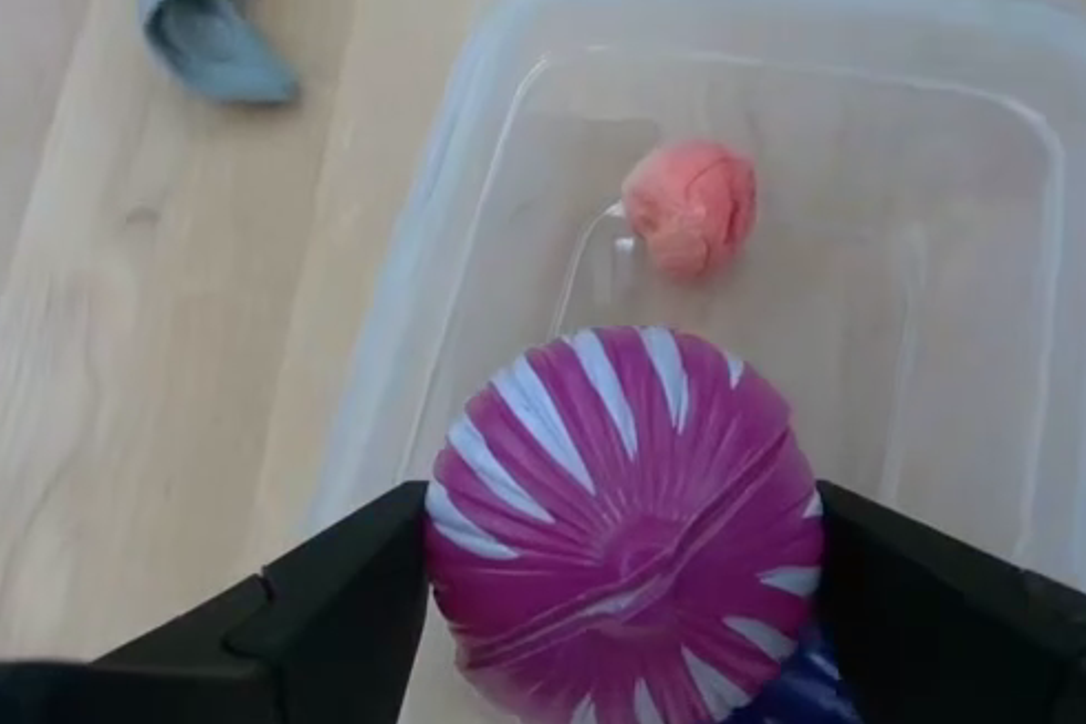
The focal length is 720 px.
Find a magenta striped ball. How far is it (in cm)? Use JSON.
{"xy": [627, 505], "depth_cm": 8.1}
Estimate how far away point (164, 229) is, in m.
0.200
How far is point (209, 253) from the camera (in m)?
0.196
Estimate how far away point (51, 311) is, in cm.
20.0
